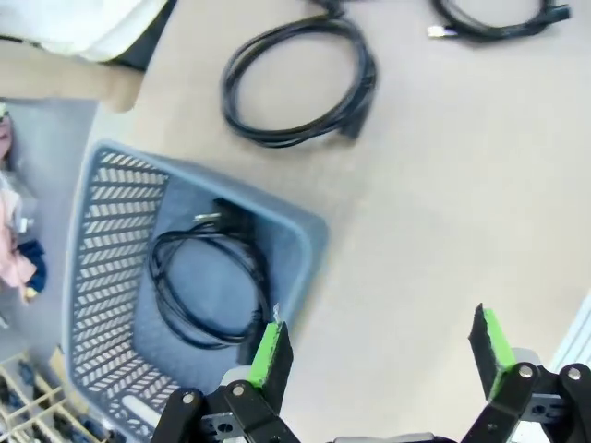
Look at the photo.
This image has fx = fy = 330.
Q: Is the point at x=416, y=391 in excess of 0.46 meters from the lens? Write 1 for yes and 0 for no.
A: 0
